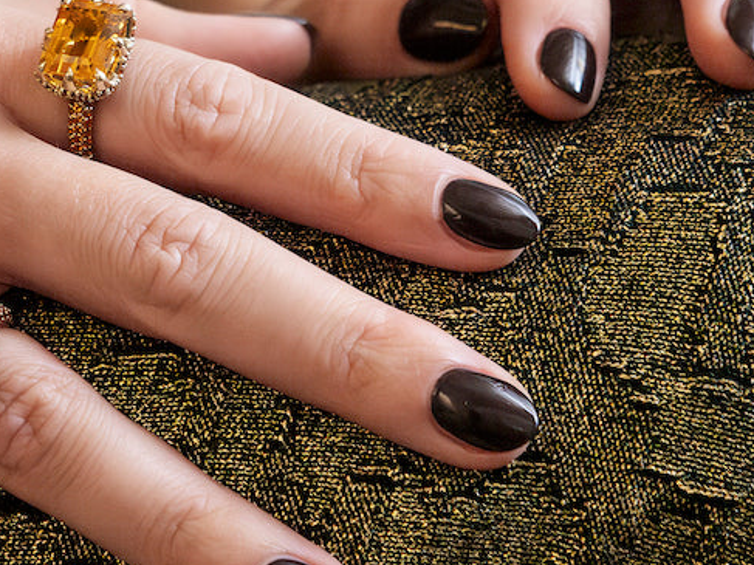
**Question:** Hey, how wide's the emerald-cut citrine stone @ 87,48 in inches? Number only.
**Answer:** 0.5

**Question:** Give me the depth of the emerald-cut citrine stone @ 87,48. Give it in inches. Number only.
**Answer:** 11.4

